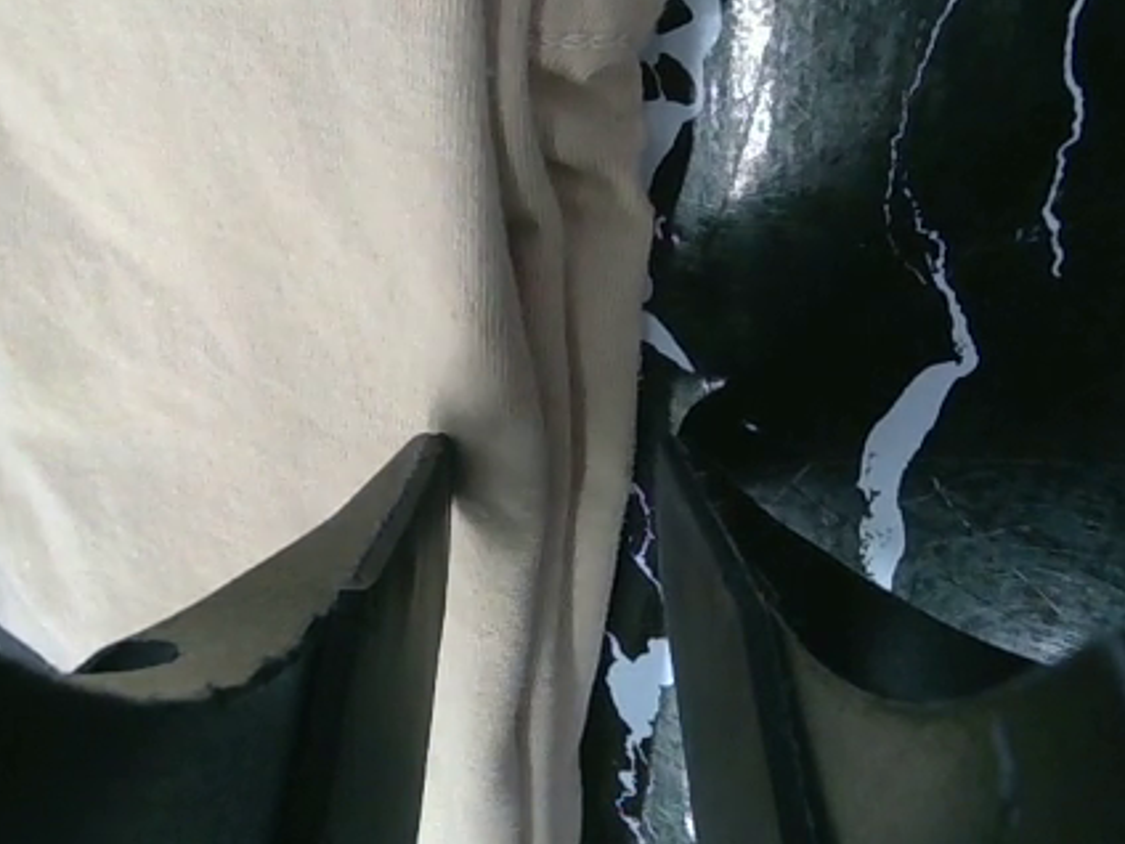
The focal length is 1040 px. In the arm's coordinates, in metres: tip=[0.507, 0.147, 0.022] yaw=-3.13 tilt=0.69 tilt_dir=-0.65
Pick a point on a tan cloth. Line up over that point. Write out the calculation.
Tan cloth: at (171, 75)
Where the gripper would land: (550, 459)
Offset right in the image ~ -0.049 m
Offset up in the image ~ 0.052 m
Image right, in the arm's axes = (cos(yaw), sin(yaw)) = (cos(-3.13), sin(-3.13)) = (-1.000, -0.012)
Image up, in the arm's axes = (-sin(yaw), cos(yaw)) = (0.012, -1.000)
Move = offset right * image right + offset up * image up = -0.049 * (-1.000, -0.012) + 0.052 * (0.012, -1.000) = (0.050, -0.051) m
New position = tip + move = (0.507, 0.147) + (0.050, -0.051) = (0.557, 0.096) m
Length of the move = sqrt(0.050**2 + (-0.051)**2) = 0.071 m
Lined up already (within 0.02 m)? 0.071 >= 0.02, so no
